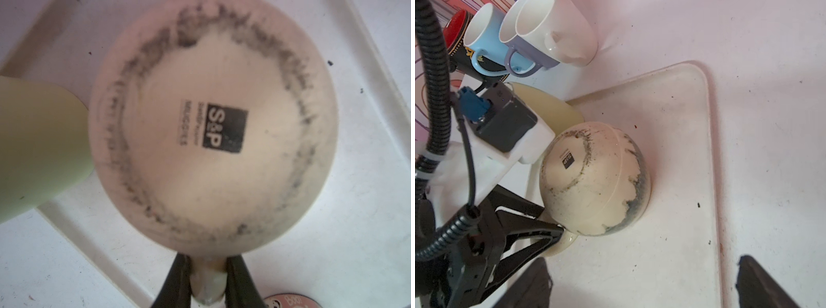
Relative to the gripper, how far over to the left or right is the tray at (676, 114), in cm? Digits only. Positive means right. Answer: +4.6
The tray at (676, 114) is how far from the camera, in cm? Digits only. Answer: 29.8
